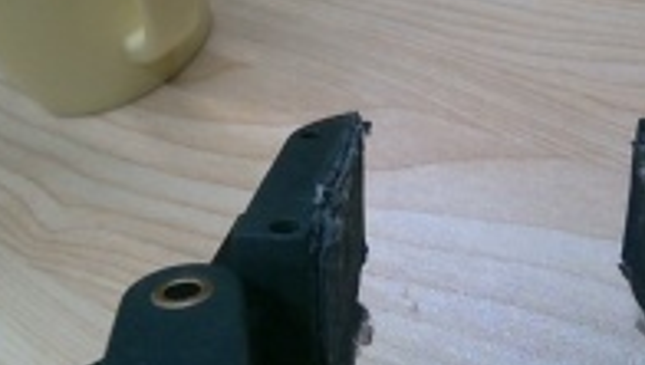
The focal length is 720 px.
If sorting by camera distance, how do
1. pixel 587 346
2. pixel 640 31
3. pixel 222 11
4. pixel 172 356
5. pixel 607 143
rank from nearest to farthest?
pixel 172 356 → pixel 587 346 → pixel 607 143 → pixel 640 31 → pixel 222 11

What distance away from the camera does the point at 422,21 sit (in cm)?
22.7

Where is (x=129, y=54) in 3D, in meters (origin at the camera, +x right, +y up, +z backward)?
(-0.055, 0.038, -0.221)

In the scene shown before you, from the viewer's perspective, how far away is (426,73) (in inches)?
8.33

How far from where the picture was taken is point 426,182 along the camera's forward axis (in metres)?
0.186

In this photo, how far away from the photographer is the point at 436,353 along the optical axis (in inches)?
6.13

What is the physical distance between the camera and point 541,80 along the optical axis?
7.76 inches

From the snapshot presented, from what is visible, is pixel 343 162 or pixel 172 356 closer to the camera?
pixel 172 356

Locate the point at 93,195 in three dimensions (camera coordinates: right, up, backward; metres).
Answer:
(-0.063, -0.003, -0.216)

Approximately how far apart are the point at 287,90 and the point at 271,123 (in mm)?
14

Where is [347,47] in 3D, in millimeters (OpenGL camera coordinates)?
(9, 43, -229)

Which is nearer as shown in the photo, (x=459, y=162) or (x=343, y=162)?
(x=343, y=162)

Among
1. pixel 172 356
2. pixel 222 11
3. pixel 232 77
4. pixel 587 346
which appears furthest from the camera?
pixel 222 11

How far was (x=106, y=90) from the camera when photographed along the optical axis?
231 millimetres

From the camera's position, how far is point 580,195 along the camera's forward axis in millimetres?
170

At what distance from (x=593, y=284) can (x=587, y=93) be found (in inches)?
2.39

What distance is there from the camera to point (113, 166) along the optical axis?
0.727 ft

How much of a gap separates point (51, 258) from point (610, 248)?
145mm

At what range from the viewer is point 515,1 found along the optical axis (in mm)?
222

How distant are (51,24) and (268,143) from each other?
0.067 meters

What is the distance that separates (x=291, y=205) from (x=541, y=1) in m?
0.167

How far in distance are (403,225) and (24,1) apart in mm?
117
